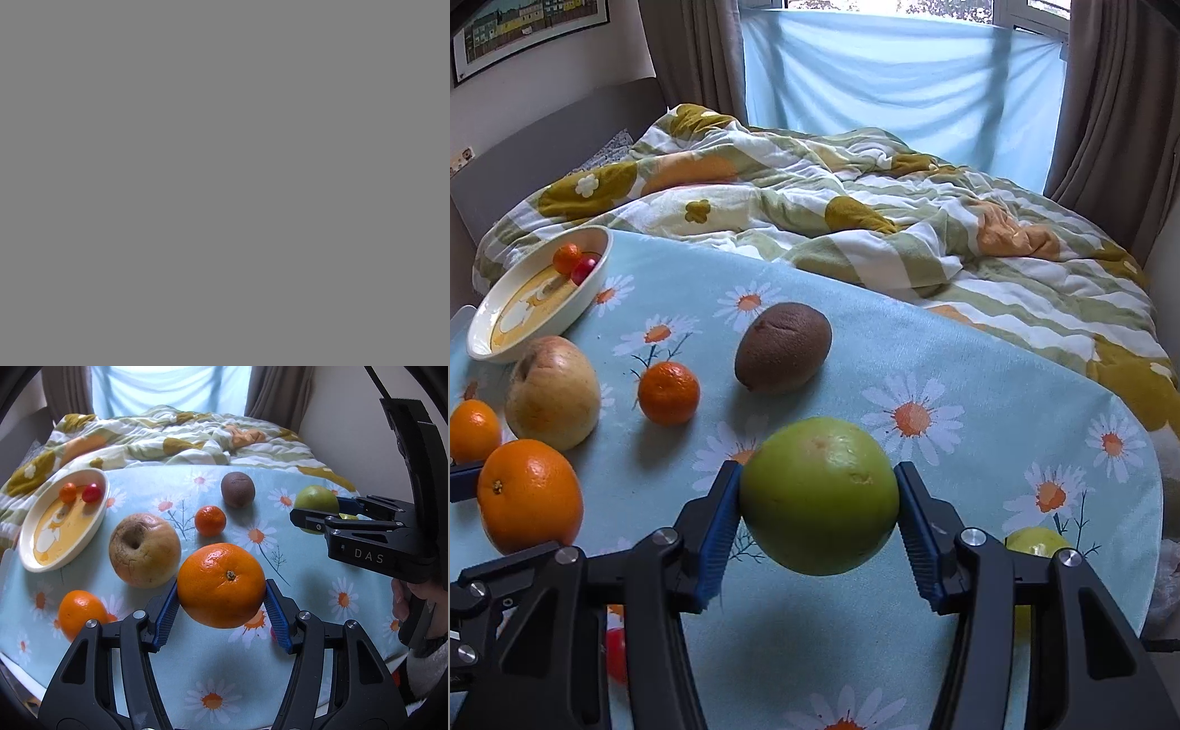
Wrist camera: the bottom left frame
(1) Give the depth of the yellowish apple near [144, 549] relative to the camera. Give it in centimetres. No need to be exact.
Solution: Estimated at 13 cm.
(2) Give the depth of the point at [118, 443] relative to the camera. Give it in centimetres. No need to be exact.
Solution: Estimated at 64 cm.
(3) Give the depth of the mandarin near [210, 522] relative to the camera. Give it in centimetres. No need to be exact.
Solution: Estimated at 19 cm.
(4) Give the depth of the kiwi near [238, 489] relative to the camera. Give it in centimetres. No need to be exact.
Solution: Estimated at 23 cm.
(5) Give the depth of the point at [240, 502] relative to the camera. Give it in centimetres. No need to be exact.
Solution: Estimated at 23 cm.
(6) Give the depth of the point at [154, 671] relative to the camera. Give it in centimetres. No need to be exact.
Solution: Estimated at 12 cm.
